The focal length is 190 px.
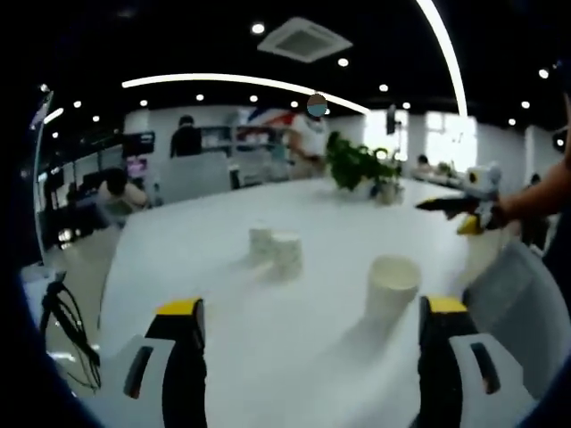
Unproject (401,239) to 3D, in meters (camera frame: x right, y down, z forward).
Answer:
(0.296, 0.061, 0.520)

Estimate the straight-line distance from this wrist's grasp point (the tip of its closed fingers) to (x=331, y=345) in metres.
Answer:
0.159

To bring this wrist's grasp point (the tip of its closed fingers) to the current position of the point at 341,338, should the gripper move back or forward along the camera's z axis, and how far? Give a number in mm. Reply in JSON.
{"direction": "forward", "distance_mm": 104}

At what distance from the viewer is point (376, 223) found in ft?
2.103

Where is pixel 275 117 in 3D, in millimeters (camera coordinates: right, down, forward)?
(-951, -3373, 5600)

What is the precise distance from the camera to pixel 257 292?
0.318m

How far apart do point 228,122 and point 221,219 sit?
5.219m

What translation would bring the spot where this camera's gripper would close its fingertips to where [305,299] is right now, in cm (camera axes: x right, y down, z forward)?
(0.5, 8.8, 18.5)

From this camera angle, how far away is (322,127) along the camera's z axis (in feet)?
5.694

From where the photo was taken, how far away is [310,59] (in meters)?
2.100

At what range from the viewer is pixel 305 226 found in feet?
2.001

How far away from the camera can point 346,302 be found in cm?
29.8

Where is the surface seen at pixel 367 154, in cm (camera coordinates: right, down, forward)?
(29.1, -29.8, 80.9)

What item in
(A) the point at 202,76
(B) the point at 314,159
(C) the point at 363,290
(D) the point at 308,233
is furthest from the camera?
(A) the point at 202,76

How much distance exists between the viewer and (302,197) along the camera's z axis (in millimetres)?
966

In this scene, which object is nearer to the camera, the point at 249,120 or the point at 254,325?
the point at 254,325

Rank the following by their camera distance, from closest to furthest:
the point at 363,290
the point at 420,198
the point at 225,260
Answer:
the point at 363,290
the point at 225,260
the point at 420,198

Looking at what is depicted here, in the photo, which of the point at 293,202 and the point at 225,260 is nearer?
the point at 225,260

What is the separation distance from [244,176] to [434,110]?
18.063 ft

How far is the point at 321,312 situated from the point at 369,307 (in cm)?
8.9

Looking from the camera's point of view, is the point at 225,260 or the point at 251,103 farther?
the point at 251,103

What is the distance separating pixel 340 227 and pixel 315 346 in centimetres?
42.8

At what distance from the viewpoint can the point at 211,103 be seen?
413.7cm

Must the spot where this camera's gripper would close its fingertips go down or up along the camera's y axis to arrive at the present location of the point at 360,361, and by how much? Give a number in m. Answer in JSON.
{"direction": "down", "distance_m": 0.134}

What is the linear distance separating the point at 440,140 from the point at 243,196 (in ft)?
18.610

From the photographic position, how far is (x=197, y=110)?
3934 mm

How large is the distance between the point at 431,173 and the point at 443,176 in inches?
12.46
